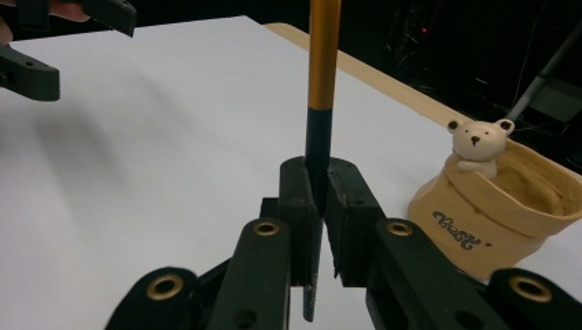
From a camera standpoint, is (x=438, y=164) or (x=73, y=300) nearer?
(x=73, y=300)

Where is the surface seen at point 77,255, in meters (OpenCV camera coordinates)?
(-0.139, 0.059, 0.194)

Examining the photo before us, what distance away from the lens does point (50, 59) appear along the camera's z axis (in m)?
0.369

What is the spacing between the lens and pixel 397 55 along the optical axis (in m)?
1.742

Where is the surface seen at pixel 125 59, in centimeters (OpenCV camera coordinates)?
(-21.9, -13.9, 39.4)

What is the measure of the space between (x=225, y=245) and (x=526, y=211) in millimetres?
188

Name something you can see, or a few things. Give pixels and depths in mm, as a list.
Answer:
- pencil [321,83]: 84 mm

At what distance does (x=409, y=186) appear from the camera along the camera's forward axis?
0.924ft

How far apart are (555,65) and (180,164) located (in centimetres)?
155.0

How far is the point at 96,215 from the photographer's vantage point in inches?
8.58

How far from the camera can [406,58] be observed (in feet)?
5.968

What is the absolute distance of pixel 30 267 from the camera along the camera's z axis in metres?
0.185

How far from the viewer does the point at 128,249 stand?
201 mm

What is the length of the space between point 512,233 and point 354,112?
22.4 cm

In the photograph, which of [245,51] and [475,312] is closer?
[475,312]

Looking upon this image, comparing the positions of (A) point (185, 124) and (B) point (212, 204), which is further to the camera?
(A) point (185, 124)

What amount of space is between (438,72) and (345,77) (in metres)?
1.673

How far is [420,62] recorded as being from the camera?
1869mm
